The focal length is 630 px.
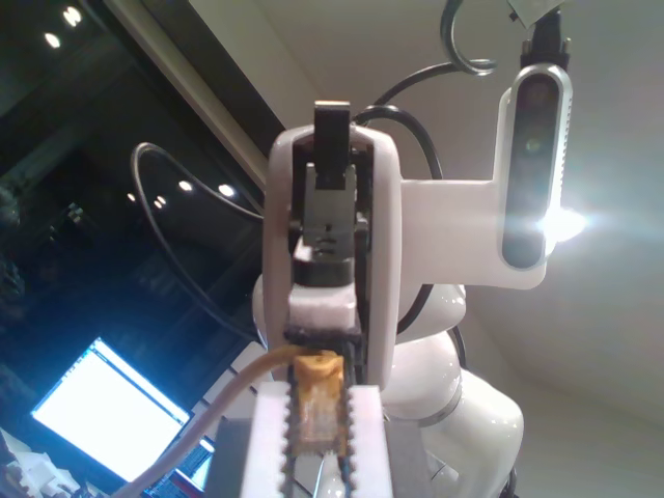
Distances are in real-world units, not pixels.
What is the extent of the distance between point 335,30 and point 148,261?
1.158 meters

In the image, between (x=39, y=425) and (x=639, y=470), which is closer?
(x=39, y=425)

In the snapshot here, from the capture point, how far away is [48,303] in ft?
7.671

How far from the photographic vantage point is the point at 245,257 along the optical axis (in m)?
2.813

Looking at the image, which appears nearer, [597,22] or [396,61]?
[597,22]

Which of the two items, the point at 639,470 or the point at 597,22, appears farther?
the point at 639,470

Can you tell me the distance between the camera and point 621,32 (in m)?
1.487

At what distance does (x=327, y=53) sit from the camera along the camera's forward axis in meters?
2.196

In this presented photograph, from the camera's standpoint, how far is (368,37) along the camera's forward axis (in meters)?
1.996

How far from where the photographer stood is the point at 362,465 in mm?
105

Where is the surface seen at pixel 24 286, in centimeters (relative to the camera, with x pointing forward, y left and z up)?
(230.2, 111.4, -11.9)

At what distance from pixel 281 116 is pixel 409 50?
1.952 ft

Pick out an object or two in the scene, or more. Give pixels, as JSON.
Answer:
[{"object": "clear plug", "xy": [316, 416]}]

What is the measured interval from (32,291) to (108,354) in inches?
32.53

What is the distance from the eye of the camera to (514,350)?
299.8 cm

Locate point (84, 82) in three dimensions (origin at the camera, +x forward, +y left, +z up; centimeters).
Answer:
(226.4, 88.2, 60.8)

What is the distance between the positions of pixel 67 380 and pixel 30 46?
4.022ft

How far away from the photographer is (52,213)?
92.51 inches
